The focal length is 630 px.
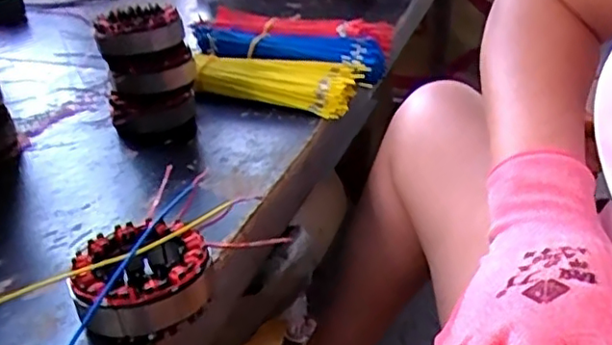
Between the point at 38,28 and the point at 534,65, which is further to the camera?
the point at 38,28

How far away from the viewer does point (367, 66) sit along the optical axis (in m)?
0.71

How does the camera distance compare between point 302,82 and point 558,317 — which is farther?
point 302,82

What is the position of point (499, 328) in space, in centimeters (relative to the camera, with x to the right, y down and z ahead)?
(7.8, 6.2, 25.1)

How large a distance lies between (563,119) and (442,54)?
3.965 feet

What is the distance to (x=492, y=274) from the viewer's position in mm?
286

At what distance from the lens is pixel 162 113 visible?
623 mm

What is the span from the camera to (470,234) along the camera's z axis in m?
0.58

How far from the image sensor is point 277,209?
1.798 ft

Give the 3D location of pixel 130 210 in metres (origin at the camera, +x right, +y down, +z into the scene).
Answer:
(-0.147, 0.032, 0.524)

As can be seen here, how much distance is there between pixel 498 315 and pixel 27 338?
290 mm

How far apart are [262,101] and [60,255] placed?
11.47 inches

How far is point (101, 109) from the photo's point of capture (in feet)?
2.38

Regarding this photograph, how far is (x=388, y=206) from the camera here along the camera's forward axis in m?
0.64

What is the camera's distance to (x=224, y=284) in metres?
0.48

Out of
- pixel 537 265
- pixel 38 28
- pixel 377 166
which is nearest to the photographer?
pixel 537 265

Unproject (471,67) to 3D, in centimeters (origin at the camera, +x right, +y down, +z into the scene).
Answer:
(41.5, -26.1, 156.5)

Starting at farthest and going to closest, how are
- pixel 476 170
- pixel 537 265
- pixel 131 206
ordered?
1. pixel 476 170
2. pixel 131 206
3. pixel 537 265

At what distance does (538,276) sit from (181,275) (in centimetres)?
20.6

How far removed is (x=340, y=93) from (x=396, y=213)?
5.43 inches

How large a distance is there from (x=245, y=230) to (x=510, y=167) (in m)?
0.23

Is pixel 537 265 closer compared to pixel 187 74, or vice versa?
pixel 537 265

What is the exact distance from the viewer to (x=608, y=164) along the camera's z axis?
27.7cm
